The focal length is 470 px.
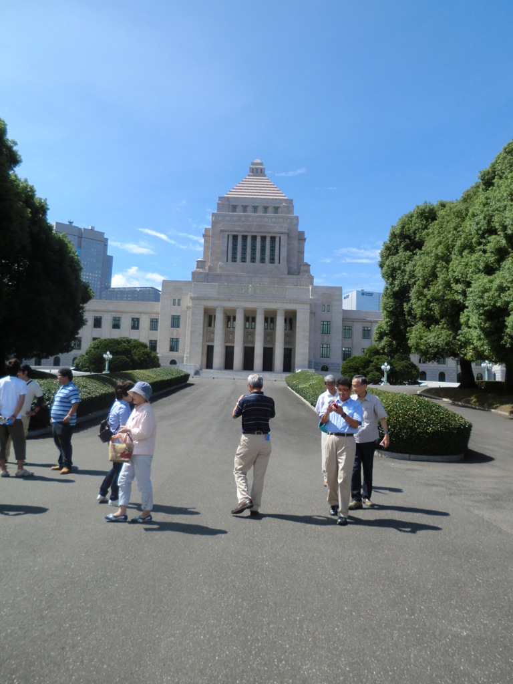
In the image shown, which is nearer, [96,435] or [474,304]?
[96,435]

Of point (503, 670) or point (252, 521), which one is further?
point (252, 521)

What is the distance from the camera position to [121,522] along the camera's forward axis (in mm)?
5988

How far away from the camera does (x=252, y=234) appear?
73.3 meters

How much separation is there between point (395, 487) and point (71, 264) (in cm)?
2542

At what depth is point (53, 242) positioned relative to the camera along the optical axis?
26.4m

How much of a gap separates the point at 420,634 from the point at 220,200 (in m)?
79.1

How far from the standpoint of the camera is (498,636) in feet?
11.6

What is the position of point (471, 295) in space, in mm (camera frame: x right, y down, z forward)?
(9925, -2146, 21703)

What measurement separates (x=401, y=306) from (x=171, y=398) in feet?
61.7

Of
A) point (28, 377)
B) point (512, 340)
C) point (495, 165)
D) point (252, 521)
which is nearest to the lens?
point (252, 521)

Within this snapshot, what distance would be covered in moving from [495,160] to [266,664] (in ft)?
93.2

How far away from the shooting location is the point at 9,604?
3746mm

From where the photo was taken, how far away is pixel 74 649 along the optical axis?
3.19 meters

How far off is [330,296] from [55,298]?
52898mm

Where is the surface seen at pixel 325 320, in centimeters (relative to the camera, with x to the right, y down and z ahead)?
(1073, -337, 7288)

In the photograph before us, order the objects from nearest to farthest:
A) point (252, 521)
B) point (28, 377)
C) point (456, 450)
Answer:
point (252, 521) < point (28, 377) < point (456, 450)

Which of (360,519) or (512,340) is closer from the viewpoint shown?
(360,519)

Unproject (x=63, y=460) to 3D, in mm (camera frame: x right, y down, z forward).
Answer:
(-3549, 2184, 8648)

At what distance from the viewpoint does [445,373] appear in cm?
7312

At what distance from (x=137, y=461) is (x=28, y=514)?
5.19 ft

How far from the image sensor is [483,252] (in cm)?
2294

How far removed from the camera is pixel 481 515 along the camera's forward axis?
6.84 metres
